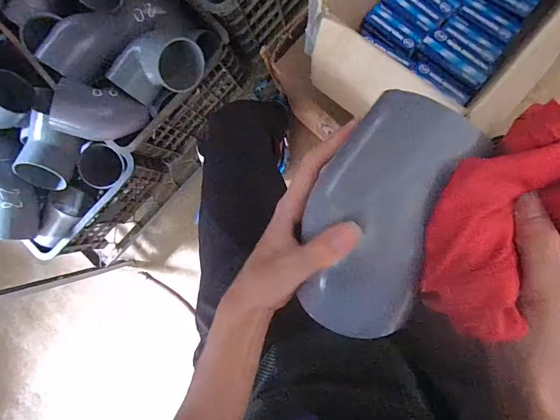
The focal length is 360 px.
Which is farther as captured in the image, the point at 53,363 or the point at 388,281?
the point at 53,363

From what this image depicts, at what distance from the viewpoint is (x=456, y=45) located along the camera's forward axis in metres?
0.561

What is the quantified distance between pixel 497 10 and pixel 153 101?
2.067 ft

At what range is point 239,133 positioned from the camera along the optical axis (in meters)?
0.551

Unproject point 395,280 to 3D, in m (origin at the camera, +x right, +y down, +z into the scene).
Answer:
(0.081, 0.049, 0.246)

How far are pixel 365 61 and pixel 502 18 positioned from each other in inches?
10.99

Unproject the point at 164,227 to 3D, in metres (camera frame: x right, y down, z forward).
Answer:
(-0.353, 0.054, 1.102)

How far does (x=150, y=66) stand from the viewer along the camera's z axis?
2.205 feet

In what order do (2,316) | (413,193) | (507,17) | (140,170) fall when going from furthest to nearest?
(2,316) → (140,170) → (507,17) → (413,193)

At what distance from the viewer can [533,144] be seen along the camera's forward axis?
0.179 m

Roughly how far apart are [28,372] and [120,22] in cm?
111.9

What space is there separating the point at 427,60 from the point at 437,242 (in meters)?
0.469

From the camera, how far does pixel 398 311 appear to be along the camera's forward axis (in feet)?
0.836

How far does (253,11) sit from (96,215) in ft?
1.828

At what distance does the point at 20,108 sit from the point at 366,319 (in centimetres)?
84.4

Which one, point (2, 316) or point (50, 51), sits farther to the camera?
point (2, 316)

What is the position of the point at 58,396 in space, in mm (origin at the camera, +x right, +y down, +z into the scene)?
(-724, 611, 1184)

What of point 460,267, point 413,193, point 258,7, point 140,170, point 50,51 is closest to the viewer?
point 460,267

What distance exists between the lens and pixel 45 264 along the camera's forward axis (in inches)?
45.06

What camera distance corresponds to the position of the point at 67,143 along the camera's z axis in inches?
30.50

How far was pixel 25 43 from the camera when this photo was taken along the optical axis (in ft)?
2.390

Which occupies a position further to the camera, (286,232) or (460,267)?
(286,232)

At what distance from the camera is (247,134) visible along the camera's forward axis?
1.829 ft
